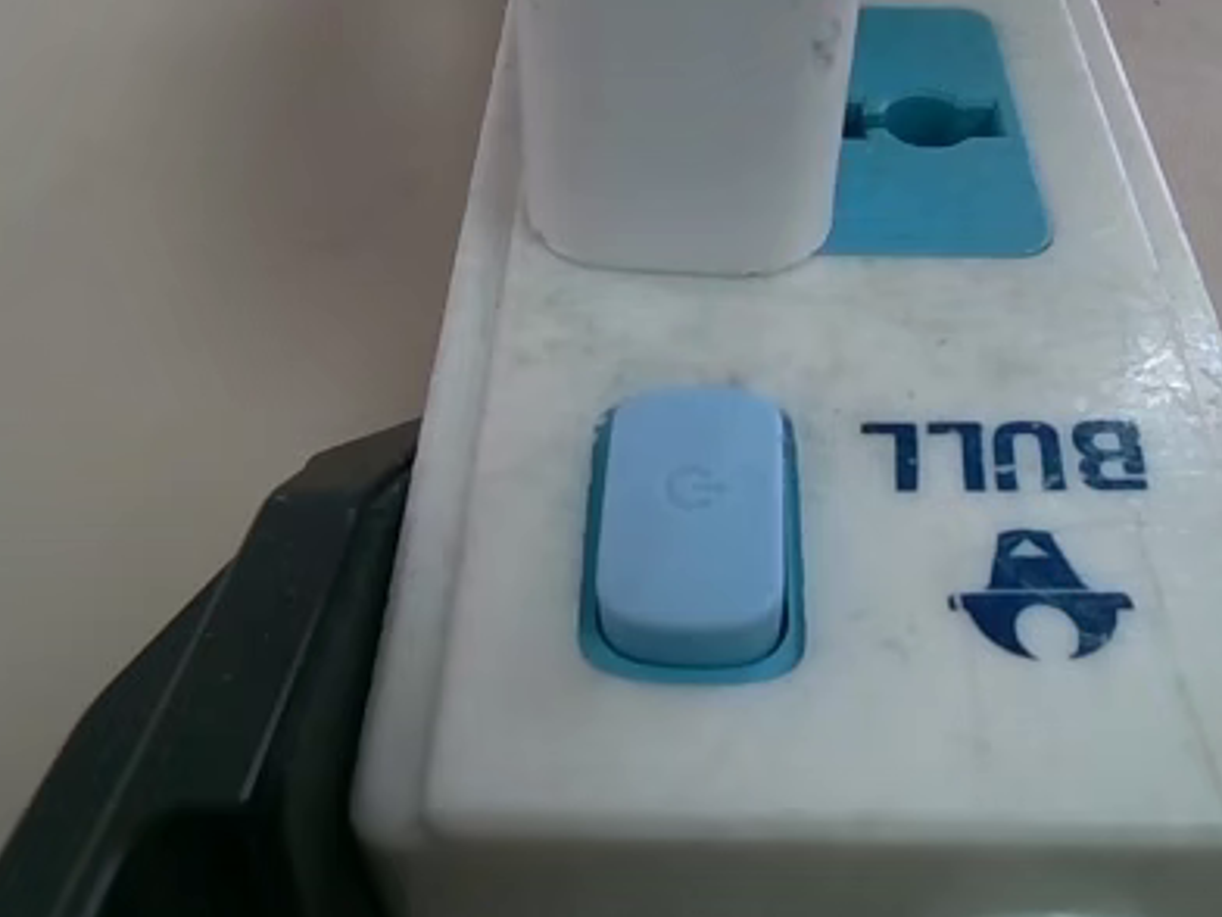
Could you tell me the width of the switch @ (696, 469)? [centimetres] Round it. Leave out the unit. 1
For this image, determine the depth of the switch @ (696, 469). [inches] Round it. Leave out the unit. 3
